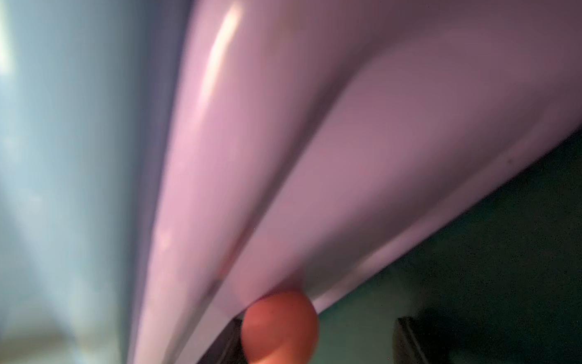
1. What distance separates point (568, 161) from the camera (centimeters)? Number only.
6.0
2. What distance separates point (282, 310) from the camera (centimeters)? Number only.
8.8
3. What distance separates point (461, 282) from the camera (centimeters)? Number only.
7.9
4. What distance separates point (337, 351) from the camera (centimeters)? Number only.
12.3
